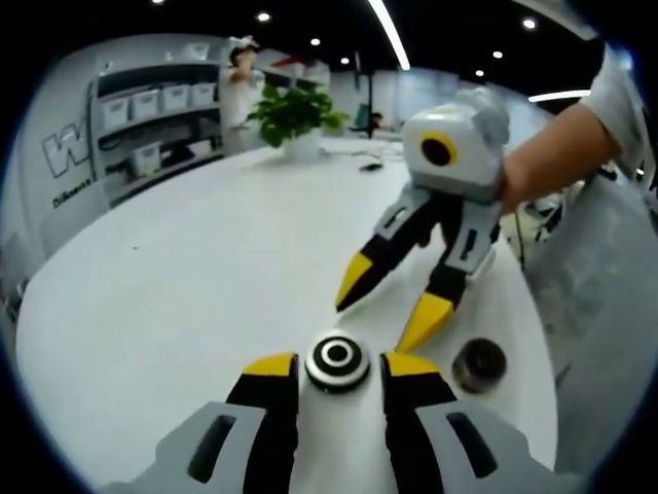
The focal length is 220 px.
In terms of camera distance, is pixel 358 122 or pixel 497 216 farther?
pixel 358 122

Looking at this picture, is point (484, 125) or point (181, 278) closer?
point (484, 125)

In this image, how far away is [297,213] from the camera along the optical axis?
1.151 feet

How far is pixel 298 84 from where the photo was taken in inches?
118.64

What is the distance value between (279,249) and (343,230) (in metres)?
0.09

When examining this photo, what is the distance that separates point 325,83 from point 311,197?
4.48 m

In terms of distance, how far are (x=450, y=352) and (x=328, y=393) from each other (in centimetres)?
9.8

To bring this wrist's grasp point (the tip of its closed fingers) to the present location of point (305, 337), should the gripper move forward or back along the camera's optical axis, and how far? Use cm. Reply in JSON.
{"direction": "forward", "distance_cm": 4.4}

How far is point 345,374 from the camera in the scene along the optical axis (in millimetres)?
117

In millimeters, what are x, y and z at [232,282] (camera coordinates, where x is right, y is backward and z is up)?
(-108, -210, -31)

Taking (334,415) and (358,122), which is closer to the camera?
(334,415)

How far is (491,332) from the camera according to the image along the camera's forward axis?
5.98 inches

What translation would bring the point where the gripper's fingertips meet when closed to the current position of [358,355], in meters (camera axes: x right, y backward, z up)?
(0.011, -0.013, -0.007)

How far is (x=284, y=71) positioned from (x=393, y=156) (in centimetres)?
303.6

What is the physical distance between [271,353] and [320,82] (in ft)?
15.23

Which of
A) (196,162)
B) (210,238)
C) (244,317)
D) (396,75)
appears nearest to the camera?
(244,317)

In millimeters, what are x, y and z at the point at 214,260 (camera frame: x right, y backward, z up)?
(-150, -240, -9)

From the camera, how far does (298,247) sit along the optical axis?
10.48 inches

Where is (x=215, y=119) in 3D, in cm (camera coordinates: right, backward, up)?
(-151.7, -206.9, 167.4)

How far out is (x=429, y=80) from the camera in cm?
340.4

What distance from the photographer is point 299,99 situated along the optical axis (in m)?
0.59

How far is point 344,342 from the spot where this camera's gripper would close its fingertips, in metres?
0.02

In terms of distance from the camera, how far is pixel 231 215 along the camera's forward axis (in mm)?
353

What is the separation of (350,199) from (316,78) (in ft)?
13.79

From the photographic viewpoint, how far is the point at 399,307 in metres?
0.19

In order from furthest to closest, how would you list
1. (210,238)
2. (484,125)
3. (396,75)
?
(396,75)
(210,238)
(484,125)

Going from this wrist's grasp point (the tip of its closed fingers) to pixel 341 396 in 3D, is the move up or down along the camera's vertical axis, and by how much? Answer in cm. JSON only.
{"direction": "down", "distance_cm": 3.4}
